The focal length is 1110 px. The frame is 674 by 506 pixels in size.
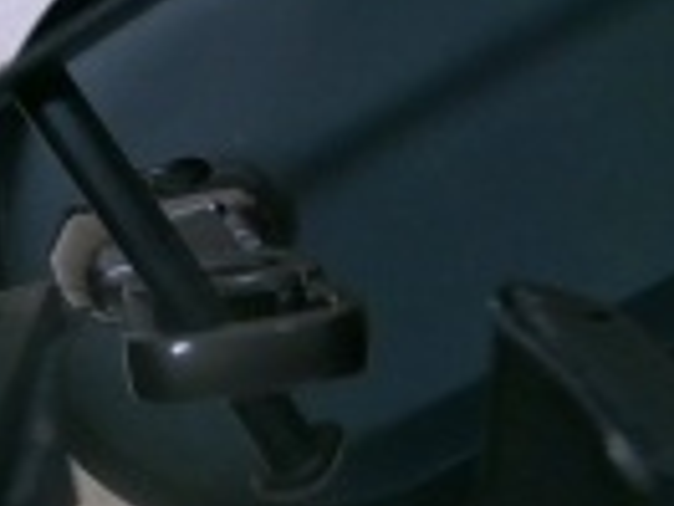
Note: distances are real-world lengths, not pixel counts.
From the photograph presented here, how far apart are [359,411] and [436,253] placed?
44 mm

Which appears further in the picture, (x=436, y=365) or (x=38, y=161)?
(x=436, y=365)

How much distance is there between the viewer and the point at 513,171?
0.281 m

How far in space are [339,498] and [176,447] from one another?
0.142 ft

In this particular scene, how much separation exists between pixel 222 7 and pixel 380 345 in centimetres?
9.1

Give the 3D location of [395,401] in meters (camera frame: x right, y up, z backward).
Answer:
(0.014, -0.037, -0.283)

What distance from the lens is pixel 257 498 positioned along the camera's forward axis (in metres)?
0.272

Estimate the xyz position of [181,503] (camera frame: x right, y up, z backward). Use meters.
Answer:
(-0.038, -0.060, -0.263)

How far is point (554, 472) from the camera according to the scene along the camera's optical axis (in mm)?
91

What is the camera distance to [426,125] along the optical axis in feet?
0.905

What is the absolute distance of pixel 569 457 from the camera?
3.49 inches

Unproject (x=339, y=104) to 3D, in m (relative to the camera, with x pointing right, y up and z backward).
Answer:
(0.000, 0.035, -0.272)

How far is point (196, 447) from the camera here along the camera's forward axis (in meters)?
0.275

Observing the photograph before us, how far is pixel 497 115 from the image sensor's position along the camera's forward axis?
0.913 ft

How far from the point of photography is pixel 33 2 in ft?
0.851

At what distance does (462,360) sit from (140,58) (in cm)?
10.9

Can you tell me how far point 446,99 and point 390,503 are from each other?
0.100m

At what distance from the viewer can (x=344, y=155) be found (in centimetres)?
27.4

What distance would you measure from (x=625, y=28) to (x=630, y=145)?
28mm
